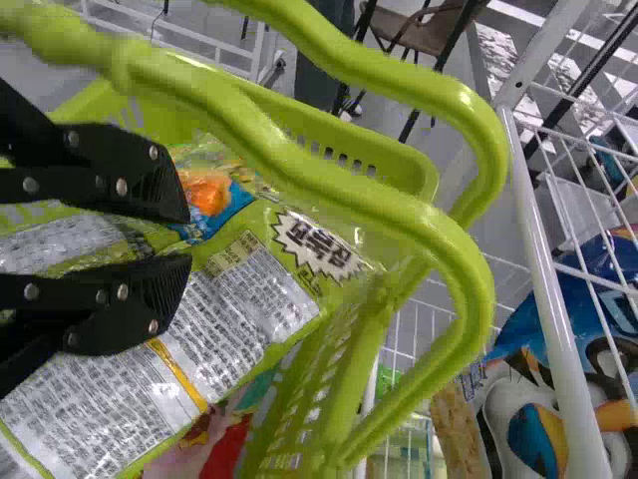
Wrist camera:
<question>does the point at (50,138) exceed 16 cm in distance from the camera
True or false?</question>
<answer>False</answer>
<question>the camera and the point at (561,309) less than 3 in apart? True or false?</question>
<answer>False</answer>
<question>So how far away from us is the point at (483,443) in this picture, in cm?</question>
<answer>About 34.5 cm</answer>
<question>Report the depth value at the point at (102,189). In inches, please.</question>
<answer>About 4.8 in</answer>
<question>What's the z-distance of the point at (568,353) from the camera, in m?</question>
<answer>About 0.163 m</answer>
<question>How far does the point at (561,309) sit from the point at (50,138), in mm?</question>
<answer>About 207 mm</answer>
